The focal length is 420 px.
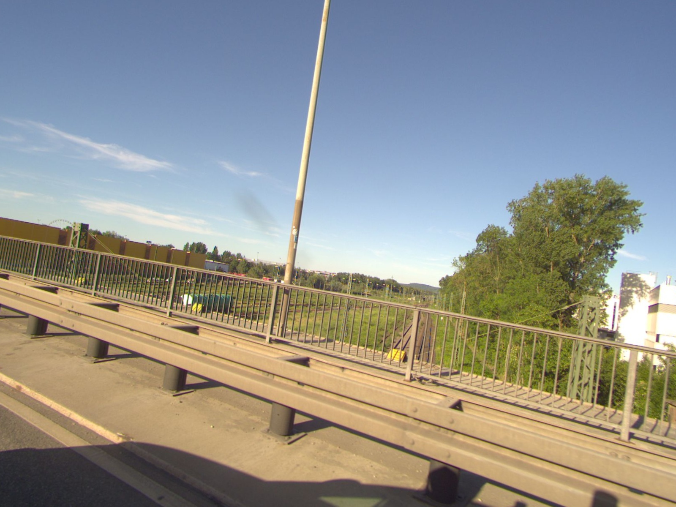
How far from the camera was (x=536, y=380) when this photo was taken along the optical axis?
139 feet

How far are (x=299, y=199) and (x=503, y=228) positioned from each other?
76.2 m

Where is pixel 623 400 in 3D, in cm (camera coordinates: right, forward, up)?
(3409, 4837, -1684)

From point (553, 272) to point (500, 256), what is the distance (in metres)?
9.75

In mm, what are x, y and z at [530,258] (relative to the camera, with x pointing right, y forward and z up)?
(36350, 77879, -914)

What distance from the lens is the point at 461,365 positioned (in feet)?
202

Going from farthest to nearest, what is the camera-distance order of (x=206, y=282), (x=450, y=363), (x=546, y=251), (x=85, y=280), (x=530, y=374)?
(x=546, y=251) → (x=450, y=363) → (x=530, y=374) → (x=85, y=280) → (x=206, y=282)

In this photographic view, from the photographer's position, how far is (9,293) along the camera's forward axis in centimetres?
523

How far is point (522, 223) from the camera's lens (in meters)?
79.2

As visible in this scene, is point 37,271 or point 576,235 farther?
point 576,235

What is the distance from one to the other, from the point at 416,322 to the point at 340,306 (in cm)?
124

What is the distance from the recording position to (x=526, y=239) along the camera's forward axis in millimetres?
78535

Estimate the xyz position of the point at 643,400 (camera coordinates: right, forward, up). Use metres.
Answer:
(34.47, 45.71, -15.96)

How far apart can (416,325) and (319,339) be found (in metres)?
62.7

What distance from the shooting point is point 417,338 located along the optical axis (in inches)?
222

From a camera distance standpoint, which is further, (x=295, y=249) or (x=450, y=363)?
(x=450, y=363)

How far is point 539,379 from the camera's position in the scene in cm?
4041

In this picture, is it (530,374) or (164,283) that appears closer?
(164,283)

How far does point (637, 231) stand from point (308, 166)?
285 feet

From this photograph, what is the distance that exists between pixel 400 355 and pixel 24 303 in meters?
64.7

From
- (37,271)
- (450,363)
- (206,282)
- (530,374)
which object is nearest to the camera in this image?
(206,282)

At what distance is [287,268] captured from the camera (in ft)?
23.7

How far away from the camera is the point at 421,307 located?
18.2 feet
